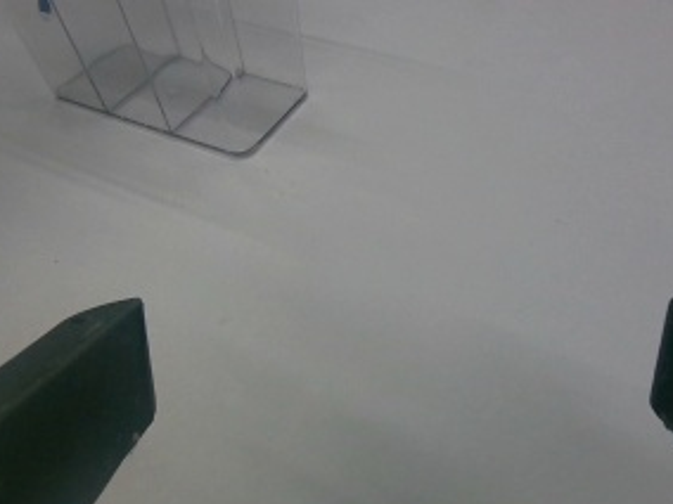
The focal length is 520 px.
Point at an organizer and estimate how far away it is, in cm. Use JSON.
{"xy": [188, 65], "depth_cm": 20.1}
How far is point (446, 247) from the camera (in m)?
0.196
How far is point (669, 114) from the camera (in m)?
0.237
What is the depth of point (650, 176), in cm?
21.4
